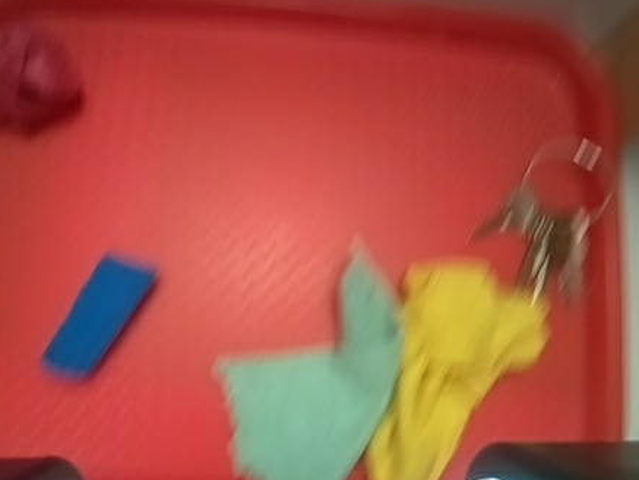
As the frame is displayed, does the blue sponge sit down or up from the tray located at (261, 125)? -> down
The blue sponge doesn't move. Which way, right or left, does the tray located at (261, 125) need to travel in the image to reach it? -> left
